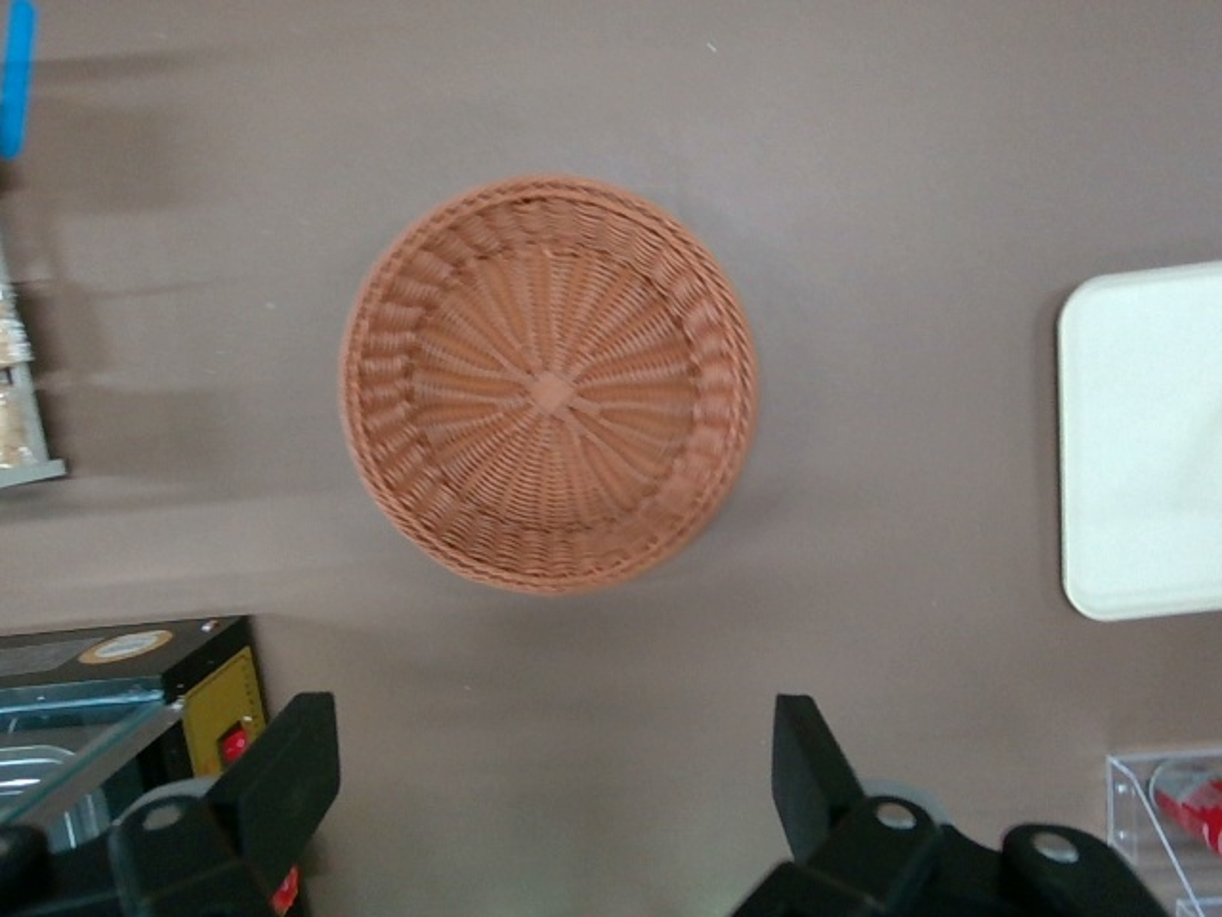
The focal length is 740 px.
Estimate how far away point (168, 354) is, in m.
0.58
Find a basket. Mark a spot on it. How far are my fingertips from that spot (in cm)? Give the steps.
Where the fingertips would meet: at (561, 706), depth ≈ 16.3 cm
Basket: at (548, 371), depth ≈ 56.3 cm
Forward = object depth - fingertip depth = 56.3 - 16.3 = 40.0 cm
Right of the fingertips ≈ -3.9 cm
Down from the fingertips ≈ -12.6 cm
Distance = √(forward² + right² + down²) = √(40.0² + (-3.9)² + (-12.6)²) = 42.1 cm
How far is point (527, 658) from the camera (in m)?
0.61
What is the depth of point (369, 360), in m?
0.53
